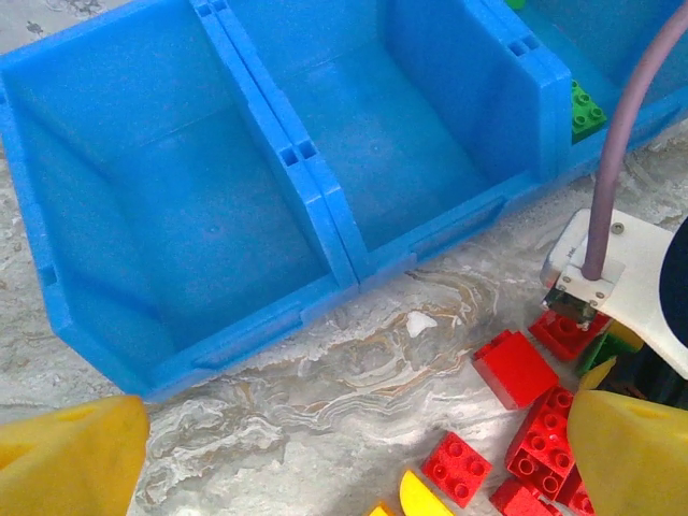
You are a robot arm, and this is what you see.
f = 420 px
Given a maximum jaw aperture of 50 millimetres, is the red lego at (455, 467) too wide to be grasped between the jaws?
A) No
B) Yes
A)
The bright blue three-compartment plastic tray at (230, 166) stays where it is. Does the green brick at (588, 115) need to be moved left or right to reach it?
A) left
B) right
A)
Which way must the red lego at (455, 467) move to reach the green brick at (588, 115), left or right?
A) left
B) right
B)
